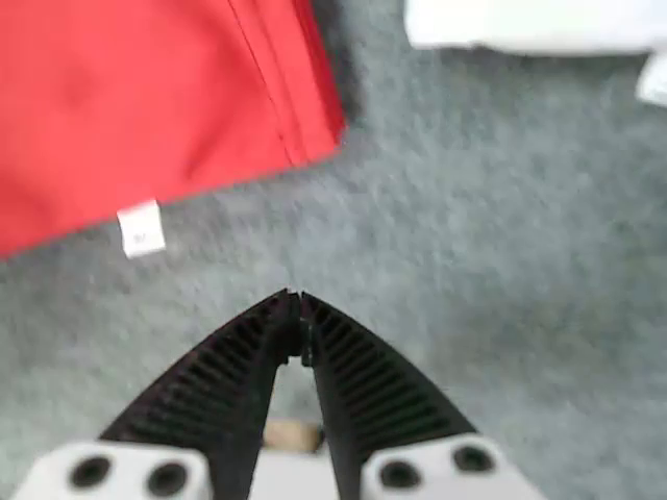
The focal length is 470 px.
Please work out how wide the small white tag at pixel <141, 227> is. The small white tag at pixel <141, 227>: about 1.8 cm.
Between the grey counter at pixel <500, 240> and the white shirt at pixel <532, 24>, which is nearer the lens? The white shirt, by the look of it.
